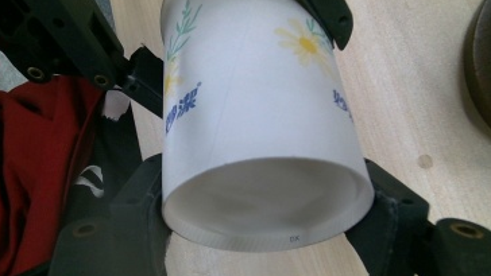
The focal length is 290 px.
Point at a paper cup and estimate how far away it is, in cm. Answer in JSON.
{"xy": [267, 187], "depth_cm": 6.2}
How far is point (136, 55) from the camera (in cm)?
11.2
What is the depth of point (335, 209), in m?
0.073
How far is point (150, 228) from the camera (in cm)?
6.1
